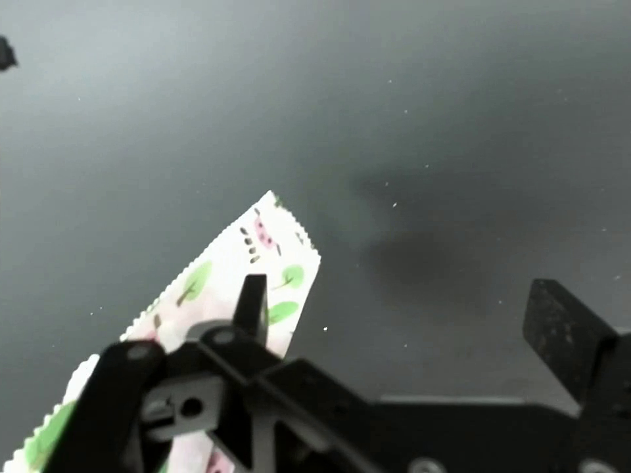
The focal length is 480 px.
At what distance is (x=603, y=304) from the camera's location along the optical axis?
27.5cm

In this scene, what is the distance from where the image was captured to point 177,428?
113 millimetres

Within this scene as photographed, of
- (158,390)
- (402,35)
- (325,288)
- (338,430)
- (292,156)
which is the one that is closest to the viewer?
(338,430)

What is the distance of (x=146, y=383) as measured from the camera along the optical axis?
0.320 feet

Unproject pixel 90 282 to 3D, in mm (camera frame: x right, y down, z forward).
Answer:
(-170, 34, 361)

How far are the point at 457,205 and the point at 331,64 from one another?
0.345ft

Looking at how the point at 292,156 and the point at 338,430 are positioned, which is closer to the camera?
the point at 338,430

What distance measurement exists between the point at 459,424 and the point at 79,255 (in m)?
0.33

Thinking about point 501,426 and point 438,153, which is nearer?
point 501,426

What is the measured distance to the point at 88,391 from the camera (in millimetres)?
94

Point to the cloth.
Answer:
[231,282]

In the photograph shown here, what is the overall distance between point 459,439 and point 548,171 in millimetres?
208

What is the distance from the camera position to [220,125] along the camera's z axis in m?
0.29

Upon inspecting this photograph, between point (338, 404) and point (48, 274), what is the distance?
13.83 inches

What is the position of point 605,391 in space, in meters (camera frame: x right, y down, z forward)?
(0.054, 0.029, 0.091)

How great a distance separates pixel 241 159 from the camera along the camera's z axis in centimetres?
29.6

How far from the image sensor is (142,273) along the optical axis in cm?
34.6

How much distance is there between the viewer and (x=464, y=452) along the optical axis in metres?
0.08
